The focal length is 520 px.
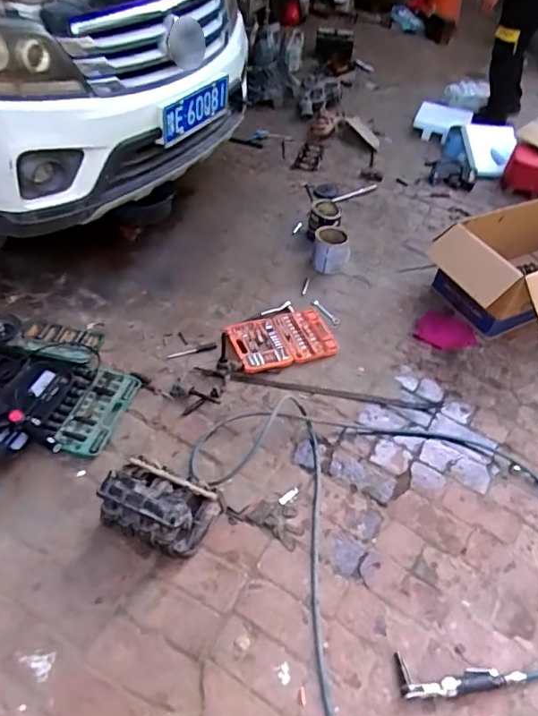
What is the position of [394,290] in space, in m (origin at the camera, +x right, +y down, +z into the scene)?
(0.536, -0.289, 2.199)

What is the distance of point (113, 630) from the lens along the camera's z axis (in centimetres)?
132.8

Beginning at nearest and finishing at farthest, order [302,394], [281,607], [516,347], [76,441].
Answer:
[281,607] < [76,441] < [302,394] < [516,347]

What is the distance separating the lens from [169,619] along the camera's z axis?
1.34 metres

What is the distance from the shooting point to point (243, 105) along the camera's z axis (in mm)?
2261

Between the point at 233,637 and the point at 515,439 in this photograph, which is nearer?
the point at 233,637

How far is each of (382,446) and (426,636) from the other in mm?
563

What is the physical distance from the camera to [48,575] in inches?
55.32

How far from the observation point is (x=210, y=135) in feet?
6.87

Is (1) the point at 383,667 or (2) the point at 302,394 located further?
(2) the point at 302,394

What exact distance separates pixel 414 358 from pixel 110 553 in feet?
4.06

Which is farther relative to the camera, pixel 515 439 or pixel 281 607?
pixel 515 439

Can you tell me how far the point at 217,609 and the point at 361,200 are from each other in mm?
2057

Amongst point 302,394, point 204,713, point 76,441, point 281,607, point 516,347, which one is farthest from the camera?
point 516,347

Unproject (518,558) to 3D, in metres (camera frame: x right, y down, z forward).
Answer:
(0.716, 0.572, 1.492)

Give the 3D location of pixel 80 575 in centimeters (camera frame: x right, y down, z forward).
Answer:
(-49.8, 57.3, 140.9)

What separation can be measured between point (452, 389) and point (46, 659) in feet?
4.83

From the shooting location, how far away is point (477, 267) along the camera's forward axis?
192.4cm

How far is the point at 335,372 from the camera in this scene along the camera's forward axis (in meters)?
1.89

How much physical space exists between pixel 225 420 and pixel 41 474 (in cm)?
56.7

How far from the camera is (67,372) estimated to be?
1.75m

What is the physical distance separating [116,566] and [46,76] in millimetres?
1413

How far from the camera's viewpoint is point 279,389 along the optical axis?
71.49 inches
